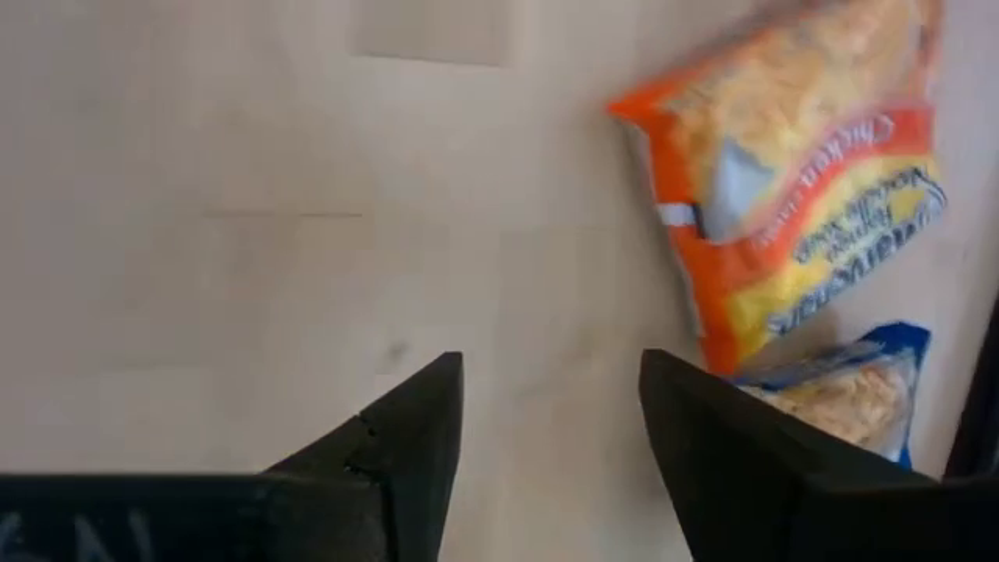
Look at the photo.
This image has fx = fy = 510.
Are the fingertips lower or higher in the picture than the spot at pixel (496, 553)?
In the picture, the fingertips appear higher than the spot at pixel (496, 553).
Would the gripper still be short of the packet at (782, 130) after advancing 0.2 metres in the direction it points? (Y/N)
N.
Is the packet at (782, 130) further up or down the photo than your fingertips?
The packet at (782, 130) is further up in the photo.
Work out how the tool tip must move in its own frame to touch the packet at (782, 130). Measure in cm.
Shift 8.1 centimetres right, 4.5 centimetres up and 7.5 centimetres forward.
